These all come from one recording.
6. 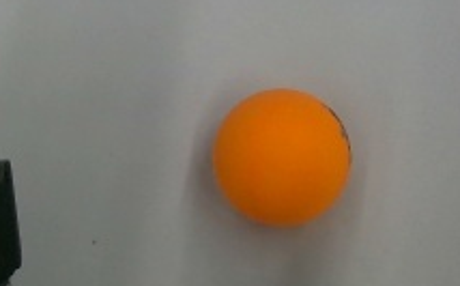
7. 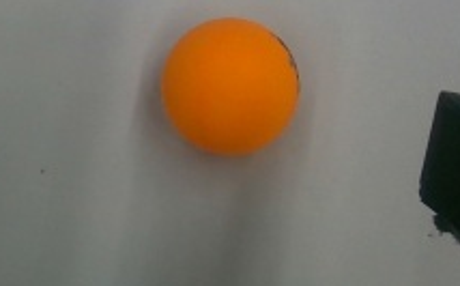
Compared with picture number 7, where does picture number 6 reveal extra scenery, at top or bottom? top
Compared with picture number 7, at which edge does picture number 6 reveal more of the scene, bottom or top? top
